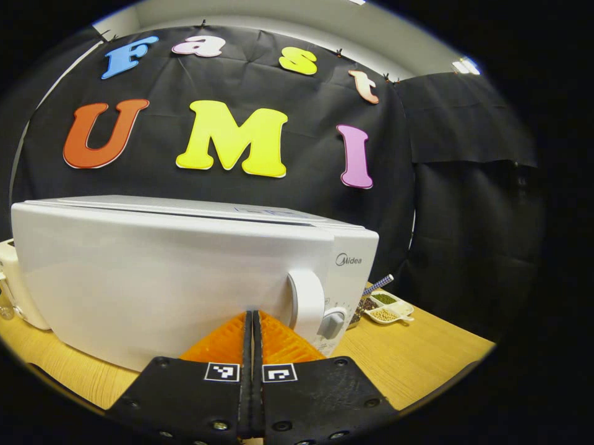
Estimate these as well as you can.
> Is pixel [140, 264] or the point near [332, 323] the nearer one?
Pixel [140, 264].
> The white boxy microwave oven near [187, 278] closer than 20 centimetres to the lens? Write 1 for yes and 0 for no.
1
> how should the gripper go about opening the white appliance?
hook the handle, pull gently
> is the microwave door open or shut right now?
shut
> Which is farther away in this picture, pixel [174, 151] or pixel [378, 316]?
Pixel [174, 151].
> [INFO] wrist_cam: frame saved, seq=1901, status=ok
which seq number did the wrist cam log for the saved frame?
The saved frame was logged as seq 1901.
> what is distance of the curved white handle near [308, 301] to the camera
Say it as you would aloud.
Twelve centimetres.
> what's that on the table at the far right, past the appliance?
It's a light-coloured divided tray holding what look like beans or grains.
